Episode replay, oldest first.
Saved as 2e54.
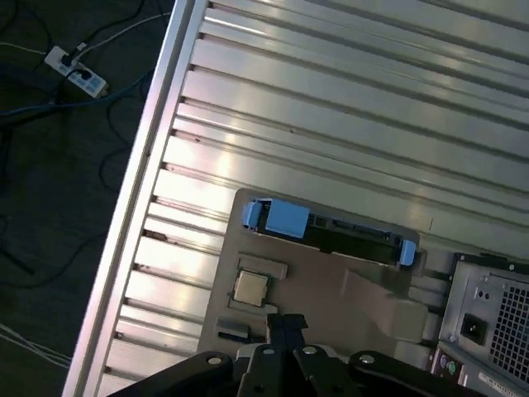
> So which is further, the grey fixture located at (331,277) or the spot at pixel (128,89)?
I think the spot at pixel (128,89).
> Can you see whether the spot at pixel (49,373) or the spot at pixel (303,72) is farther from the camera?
The spot at pixel (49,373), by depth.
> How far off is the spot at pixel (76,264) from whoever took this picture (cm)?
Somewhere near 118.9 cm.
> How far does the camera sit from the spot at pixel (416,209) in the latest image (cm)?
Maybe 38.2 cm.
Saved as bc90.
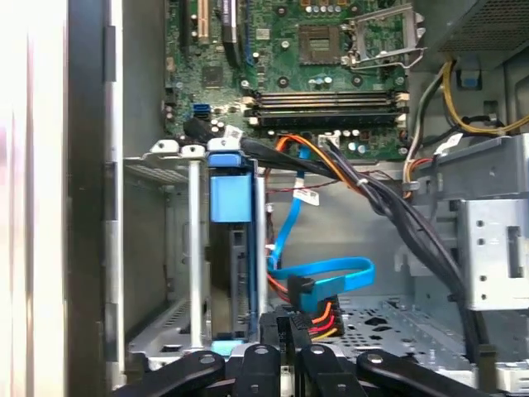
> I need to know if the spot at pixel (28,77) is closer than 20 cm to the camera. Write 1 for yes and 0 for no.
0
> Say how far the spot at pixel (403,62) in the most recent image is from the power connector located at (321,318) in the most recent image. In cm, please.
~26.4 cm
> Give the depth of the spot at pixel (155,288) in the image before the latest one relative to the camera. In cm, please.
It's 37.1 cm away.
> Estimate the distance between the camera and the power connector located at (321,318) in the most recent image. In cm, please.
It's 18.2 cm away.
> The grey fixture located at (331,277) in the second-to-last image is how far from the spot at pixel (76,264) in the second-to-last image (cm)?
My estimate is 112.5 cm.
